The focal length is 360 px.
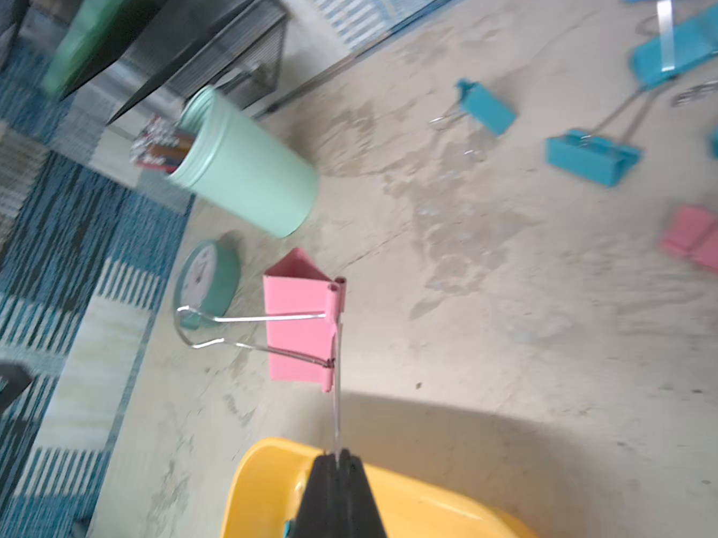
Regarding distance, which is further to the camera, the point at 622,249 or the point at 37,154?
the point at 37,154

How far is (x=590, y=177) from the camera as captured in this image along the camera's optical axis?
0.852 feet

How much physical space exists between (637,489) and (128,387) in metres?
0.783

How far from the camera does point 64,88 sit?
0.497 meters

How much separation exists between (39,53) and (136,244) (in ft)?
1.143

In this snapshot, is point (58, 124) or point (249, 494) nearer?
point (249, 494)

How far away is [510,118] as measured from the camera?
12.47 inches

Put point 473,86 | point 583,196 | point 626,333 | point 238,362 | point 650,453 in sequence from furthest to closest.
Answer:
point 238,362 → point 473,86 → point 583,196 → point 626,333 → point 650,453

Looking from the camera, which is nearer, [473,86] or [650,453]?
[650,453]

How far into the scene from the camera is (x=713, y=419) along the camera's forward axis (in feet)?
0.625

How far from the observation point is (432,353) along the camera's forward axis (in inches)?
11.65

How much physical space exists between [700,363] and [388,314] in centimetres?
20.3

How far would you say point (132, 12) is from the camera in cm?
41.4

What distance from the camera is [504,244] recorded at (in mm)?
290

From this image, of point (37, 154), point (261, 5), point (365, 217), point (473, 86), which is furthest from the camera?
point (37, 154)

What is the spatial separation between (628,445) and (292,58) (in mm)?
607

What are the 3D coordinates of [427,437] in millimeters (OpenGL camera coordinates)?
(51, -119, -275)

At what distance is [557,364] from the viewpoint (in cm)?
24.0

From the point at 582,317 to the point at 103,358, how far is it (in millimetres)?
768

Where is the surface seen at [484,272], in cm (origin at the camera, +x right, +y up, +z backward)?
(9.8, -0.3, -29.1)

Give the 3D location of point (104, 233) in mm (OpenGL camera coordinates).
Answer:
(-497, 65, -674)

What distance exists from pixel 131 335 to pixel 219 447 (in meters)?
0.405

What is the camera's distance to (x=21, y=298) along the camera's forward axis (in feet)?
1.883
